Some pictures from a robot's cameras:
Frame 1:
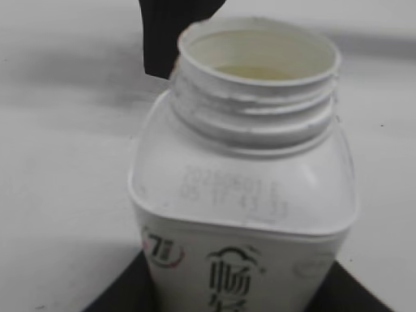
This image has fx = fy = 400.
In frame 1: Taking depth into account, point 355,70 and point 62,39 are 0.253 m apart.
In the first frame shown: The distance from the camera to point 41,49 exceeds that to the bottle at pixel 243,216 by 0.256 m.
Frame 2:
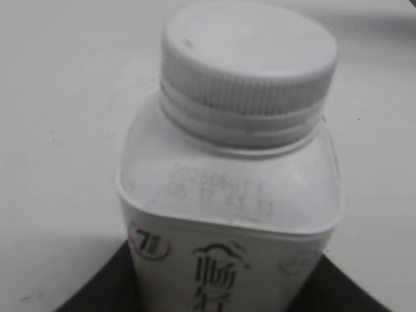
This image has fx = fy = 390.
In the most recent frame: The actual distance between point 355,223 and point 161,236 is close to 0.152 m.
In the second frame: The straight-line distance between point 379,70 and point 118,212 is 0.258 m.
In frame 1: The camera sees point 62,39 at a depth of 0.352 m.
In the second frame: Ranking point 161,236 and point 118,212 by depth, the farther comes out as point 118,212.
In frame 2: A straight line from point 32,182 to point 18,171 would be 0.013 m long.
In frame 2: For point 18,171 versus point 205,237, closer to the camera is point 205,237.
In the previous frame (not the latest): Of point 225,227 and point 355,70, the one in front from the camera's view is point 225,227.
